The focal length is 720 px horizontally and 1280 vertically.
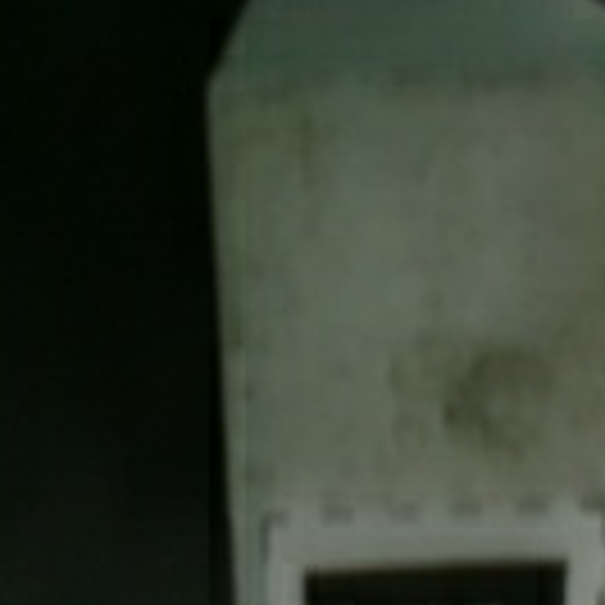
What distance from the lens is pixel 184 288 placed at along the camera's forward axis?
0.100 metres

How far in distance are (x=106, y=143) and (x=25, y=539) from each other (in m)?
0.035

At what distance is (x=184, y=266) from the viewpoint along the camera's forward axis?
0.327ft

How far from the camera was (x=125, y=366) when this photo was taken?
0.334 feet

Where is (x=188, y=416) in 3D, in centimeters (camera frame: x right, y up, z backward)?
(-1.6, -0.9, -10.2)

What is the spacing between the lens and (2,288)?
10.1cm

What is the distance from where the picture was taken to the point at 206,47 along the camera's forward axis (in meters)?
0.096

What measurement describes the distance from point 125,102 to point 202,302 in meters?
0.018

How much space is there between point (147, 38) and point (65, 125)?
13 millimetres

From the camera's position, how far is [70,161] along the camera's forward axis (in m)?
0.098

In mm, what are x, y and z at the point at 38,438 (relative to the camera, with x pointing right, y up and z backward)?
(-37, -11, -104)

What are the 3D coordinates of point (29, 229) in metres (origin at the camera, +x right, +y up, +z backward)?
(-0.036, 0.005, -0.100)

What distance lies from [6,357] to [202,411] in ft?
0.087

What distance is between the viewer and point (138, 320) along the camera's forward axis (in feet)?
0.331

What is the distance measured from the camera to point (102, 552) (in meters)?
0.105

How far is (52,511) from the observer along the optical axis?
105 mm
